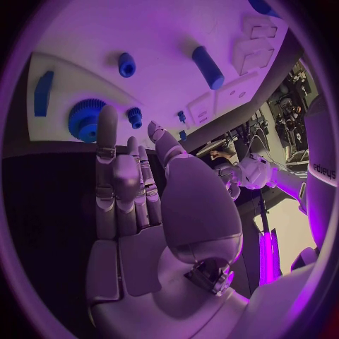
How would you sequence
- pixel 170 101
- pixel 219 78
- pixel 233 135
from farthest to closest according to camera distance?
pixel 233 135, pixel 170 101, pixel 219 78

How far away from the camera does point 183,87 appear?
0.118 meters

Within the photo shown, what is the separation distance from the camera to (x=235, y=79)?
125 millimetres

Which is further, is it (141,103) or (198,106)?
(198,106)

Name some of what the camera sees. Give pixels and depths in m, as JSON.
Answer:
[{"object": "blue gear", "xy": [86, 121], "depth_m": 0.082}]

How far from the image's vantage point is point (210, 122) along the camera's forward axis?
1.032 ft

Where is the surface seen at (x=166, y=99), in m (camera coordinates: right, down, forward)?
(-0.001, -0.086, 0.132)

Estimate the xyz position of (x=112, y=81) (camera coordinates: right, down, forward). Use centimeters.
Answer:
(-4.9, -6.4, 6.4)

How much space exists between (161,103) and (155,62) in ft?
0.230

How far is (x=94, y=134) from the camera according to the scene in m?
0.104

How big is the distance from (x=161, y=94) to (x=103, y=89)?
0.245 ft

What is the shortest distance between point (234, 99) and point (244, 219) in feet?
9.152

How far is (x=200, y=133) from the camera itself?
385mm

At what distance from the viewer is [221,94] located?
154 millimetres

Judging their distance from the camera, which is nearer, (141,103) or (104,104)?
(104,104)

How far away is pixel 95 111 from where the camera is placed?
0.085 m

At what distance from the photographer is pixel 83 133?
8.7 centimetres

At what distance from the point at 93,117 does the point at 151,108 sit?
3.43 inches
